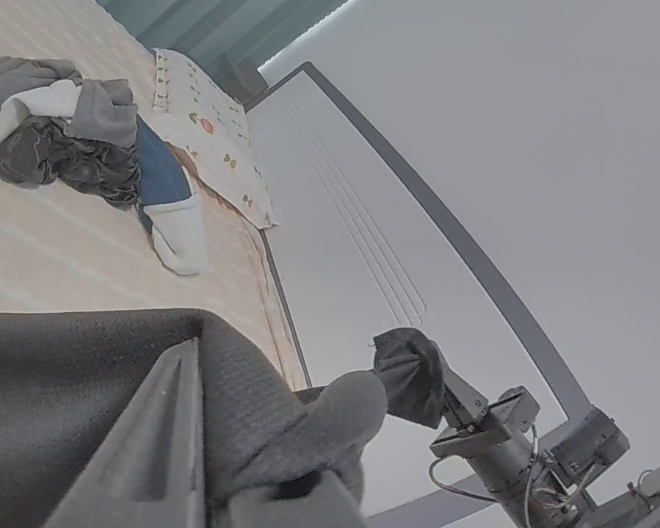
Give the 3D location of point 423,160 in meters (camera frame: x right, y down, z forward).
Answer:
(0.244, -0.250, 0.972)

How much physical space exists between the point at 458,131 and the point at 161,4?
4.307 feet

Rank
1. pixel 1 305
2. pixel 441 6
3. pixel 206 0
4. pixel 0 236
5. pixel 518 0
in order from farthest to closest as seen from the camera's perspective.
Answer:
pixel 206 0
pixel 441 6
pixel 518 0
pixel 0 236
pixel 1 305

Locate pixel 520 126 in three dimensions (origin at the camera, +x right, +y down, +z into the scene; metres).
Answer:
(0.472, -0.296, 0.879)

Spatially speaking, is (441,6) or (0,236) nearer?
(0,236)

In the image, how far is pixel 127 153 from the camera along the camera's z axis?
0.50m

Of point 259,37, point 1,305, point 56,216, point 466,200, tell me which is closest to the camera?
point 1,305

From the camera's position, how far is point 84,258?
0.43 m

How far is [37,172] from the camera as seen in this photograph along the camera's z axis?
365 mm

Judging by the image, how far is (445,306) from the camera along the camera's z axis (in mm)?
778

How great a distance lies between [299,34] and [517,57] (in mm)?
1080

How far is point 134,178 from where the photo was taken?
548 millimetres

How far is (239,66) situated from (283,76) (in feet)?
0.88

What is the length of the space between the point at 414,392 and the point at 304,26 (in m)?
1.76

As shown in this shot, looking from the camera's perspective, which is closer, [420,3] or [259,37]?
[420,3]

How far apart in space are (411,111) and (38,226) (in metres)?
1.00

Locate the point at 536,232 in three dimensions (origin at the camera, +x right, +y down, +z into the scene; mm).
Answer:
(413, -44, 764)

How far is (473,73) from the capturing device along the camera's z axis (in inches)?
40.05

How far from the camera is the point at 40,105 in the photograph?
0.33 meters

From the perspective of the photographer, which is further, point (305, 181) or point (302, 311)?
point (305, 181)

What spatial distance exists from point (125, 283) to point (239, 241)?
500mm

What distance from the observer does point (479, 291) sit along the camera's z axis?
29.94 inches

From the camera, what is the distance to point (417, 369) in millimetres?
336
